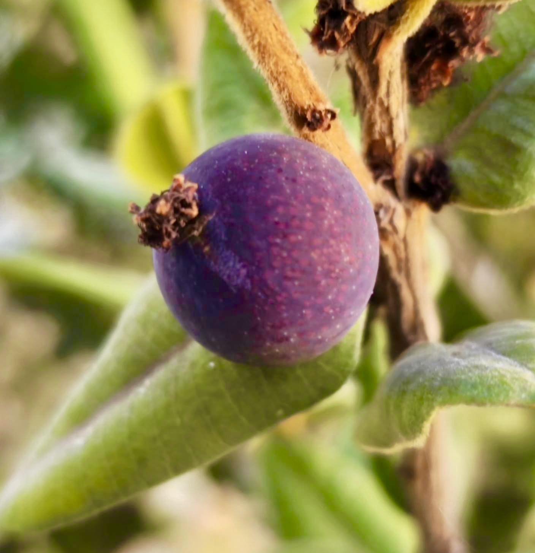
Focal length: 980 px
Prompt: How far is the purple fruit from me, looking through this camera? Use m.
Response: I'd estimate 0.047 meters.

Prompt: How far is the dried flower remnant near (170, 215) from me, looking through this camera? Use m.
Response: I'd estimate 0.046 meters.

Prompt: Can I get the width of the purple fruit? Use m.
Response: 0.011 meters or so.

